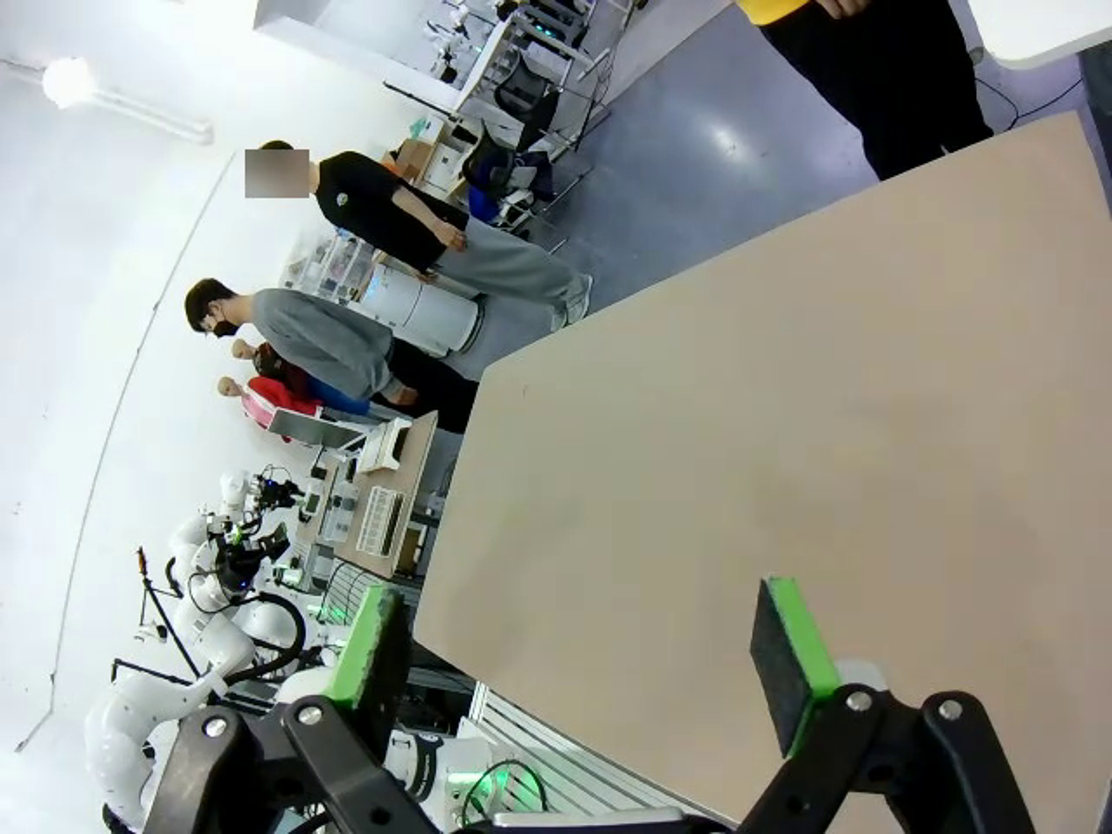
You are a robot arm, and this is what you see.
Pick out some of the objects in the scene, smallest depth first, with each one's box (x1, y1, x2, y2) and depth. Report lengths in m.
- white keyboard: [356, 486, 403, 556], 2.187 m
- white tube light: [0, 57, 214, 144], 2.868 m
- computer monitor: [268, 408, 367, 448], 3.636 m
- cardboard box: [381, 139, 434, 182], 3.734 m
- black office chair: [493, 50, 559, 151], 3.816 m
- black office chair: [462, 125, 514, 200], 3.823 m
- white cylindrical bin: [351, 264, 480, 356], 4.365 m

